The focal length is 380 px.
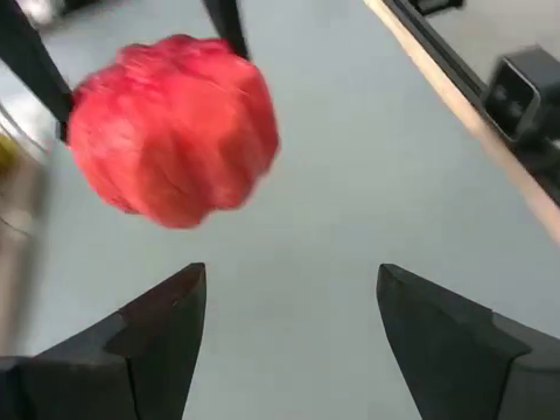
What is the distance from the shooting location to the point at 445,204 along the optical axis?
0.854ft

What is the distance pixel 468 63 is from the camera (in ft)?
1.093

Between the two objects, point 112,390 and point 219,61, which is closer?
point 112,390

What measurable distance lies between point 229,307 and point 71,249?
0.144 m

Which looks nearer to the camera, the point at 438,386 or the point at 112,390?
the point at 112,390

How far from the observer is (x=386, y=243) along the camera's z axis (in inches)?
9.89

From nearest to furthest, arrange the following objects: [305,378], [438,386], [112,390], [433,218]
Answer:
[112,390] → [438,386] → [305,378] → [433,218]

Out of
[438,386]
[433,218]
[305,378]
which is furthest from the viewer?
[433,218]

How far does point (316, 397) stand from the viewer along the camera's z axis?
206 mm

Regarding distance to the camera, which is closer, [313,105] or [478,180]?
[478,180]

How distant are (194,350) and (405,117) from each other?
0.272 metres

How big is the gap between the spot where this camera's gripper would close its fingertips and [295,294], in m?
0.135

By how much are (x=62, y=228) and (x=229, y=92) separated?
0.255 m

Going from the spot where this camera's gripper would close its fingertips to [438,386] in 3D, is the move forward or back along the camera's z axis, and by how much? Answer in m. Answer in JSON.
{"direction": "back", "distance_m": 0.031}

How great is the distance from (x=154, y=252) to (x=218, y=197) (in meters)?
0.164

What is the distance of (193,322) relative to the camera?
89mm

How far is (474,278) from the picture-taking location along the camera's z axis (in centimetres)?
23.0

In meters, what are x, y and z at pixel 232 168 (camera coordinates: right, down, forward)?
(-0.016, -0.013, 0.123)

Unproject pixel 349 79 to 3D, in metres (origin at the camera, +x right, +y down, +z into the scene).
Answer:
(0.062, -0.117, 0.344)

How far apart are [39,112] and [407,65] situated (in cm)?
37.9

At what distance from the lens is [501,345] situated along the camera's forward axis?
63mm

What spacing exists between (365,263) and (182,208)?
0.150 meters

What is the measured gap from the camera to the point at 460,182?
0.268 meters

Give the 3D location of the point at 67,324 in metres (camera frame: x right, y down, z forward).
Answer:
(-0.149, 0.080, 0.254)

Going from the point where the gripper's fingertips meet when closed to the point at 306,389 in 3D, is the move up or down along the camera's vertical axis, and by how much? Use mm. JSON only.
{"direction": "down", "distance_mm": 80}

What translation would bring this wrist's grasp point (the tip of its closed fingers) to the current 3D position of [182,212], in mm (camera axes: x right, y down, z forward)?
(-38, -19, 21)

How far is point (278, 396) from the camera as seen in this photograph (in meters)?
0.209
